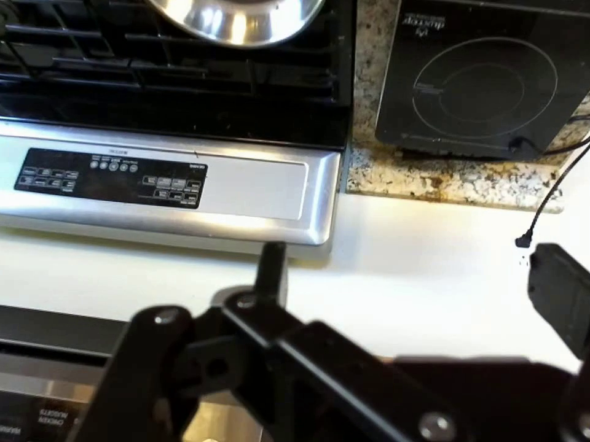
Input: Which object, the surface at x=112, y=385 or the induction cooktop at x=487, y=92, has more distance to the camera?
Output: induction cooktop at x=487, y=92
Input: Judging from the image, how far is the induction cooktop at x=487, y=92 from the surface at x=147, y=387 in cm?
Output: 68.2
Input: Need depth of the surface at x=157, y=65 from the camera. Measure in cm.
Output: 77.4
Input: Which sits further from the lens, the surface at x=28, y=213 or the surface at x=147, y=387?
Output: surface at x=28, y=213
Input: I'd like the distance from the camera to the surface at x=527, y=320. Measure in cm.
Output: 73.8
Input: Find the depth of the surface at x=335, y=288. Measure in cm.
Output: 79.2
Input: How far away does the surface at x=155, y=226 sit from the point where this was shot in cm?
Output: 74.5
